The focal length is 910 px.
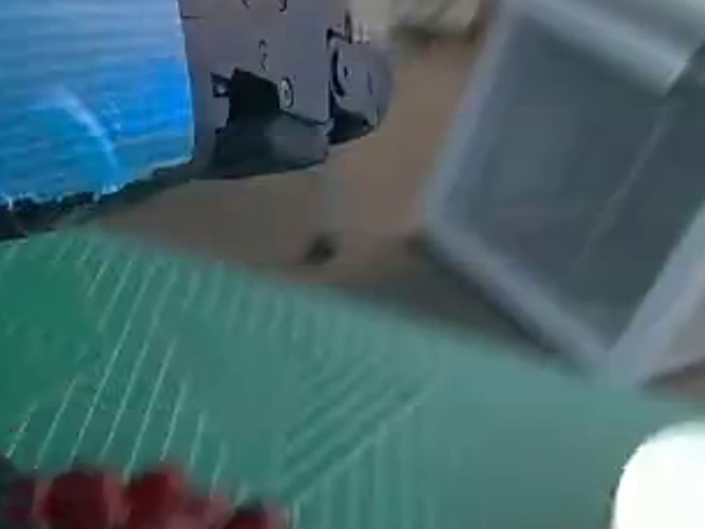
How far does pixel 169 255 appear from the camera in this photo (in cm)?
42.2

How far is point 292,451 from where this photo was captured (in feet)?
1.079

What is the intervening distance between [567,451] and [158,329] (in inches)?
7.02

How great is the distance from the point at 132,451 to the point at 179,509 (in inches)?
3.72

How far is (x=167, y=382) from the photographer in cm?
33.9

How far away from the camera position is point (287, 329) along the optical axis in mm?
399

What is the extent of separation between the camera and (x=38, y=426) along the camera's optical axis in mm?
294

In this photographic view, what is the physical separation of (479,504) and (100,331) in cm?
16.1

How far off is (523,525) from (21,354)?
19.6 centimetres

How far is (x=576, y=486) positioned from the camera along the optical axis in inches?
14.62

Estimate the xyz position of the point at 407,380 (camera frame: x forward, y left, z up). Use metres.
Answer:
(0.397, -0.023, -0.050)

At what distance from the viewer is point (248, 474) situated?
30.9 centimetres

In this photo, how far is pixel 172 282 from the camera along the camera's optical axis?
40.2 cm

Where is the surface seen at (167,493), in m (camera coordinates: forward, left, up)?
(0.216, 0.045, -0.056)

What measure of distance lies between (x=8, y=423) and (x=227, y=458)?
0.077 metres

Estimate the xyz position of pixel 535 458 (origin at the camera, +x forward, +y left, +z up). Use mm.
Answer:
(377, -73, -79)

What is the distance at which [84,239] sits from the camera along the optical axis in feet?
1.344

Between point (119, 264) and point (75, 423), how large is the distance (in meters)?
0.114
